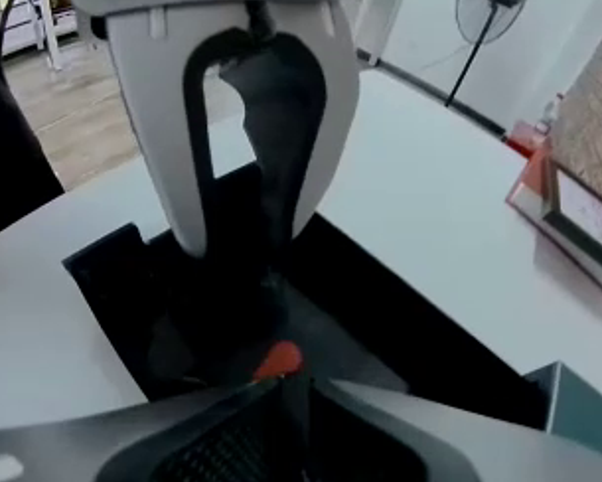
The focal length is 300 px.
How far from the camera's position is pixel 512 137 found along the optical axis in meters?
1.095

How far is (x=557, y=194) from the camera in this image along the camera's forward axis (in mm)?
266

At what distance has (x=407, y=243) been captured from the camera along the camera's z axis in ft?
0.814

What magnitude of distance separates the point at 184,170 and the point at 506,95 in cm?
281.8

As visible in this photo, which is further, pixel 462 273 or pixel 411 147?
pixel 411 147

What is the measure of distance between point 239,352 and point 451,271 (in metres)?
0.183

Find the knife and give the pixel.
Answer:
(281, 364)

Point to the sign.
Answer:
(599, 238)

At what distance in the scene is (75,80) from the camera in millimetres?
1433

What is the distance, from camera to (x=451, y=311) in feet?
0.704

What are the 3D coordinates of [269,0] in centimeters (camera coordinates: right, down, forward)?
(-1.2, -9.1, 9.3)

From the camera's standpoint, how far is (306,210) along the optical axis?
13.8cm

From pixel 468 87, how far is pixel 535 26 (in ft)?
2.440

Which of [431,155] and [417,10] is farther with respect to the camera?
[417,10]

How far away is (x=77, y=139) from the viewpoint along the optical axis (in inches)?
45.50

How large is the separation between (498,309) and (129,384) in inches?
10.88

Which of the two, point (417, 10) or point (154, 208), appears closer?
point (154, 208)

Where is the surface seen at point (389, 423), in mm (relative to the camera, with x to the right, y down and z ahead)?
(23, 47, 68)

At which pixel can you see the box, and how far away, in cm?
[421,352], 16.8 cm

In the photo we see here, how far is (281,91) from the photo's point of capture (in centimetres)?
13.1
